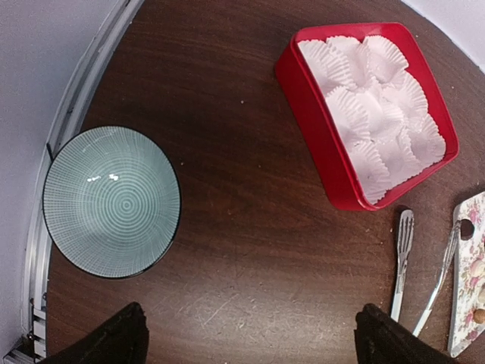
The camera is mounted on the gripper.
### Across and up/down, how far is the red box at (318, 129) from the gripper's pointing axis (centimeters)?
right 6.1, up 4.4

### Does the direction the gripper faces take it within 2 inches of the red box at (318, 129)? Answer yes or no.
no

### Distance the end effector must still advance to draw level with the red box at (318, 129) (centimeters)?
16.7

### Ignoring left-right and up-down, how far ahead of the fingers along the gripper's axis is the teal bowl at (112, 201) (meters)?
0.117

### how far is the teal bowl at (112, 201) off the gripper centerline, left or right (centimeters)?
left 12.3

